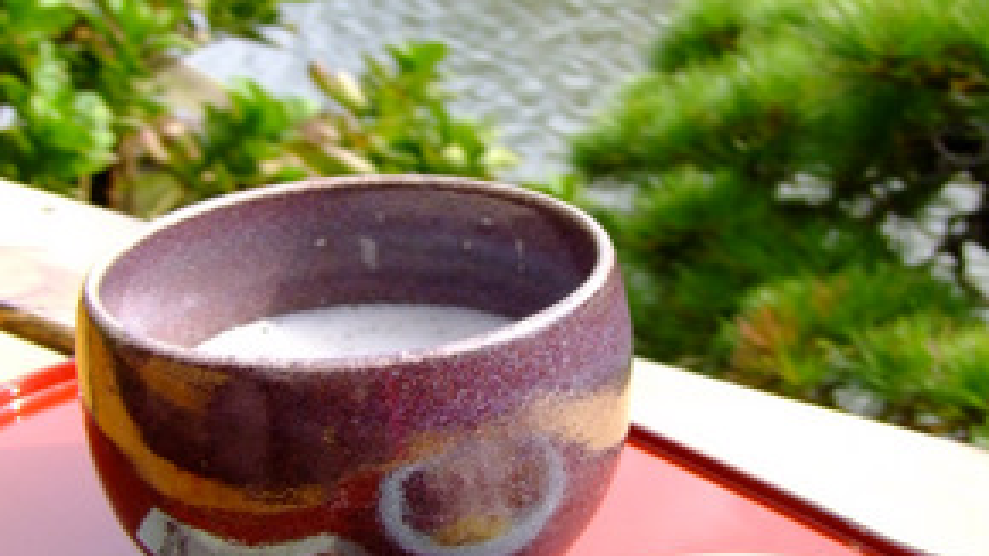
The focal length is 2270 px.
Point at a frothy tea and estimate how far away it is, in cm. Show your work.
Pixel: (352, 332)
Endpoints: (202, 342), (509, 318)
Size in pixels = sqrt((509 - 202)^2 + (342 - 318)^2) = 308 px
Physical size ≈ 7.6 cm
Depth = focal length * physical size / size in pixels = 2270 * 7.6 / 308 = 56.0 cm
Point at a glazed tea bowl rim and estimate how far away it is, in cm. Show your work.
Pixel: (352, 359)
Endpoints: (80, 298), (612, 250)
Size in pixels = sqrt((612 - 80)^2 + (298 - 250)^2) = 534 px
Physical size ≈ 11.6 cm
Depth = focal length * physical size / size in pixels = 2270 * 11.6 / 534 = 49.3 cm
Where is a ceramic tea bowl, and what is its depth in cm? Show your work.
Pixel: (356, 393)
Endpoints: (90, 421), (629, 373)
Size in pixels = sqrt((629 - 90)^2 + (421 - 373)^2) = 541 px
Physical size ≈ 11.4 cm
Depth = focal length * physical size / size in pixels = 2270 * 11.4 / 541 = 47.8 cm
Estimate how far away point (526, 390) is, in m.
0.468
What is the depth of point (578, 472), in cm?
48.9
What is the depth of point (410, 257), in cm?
57.2
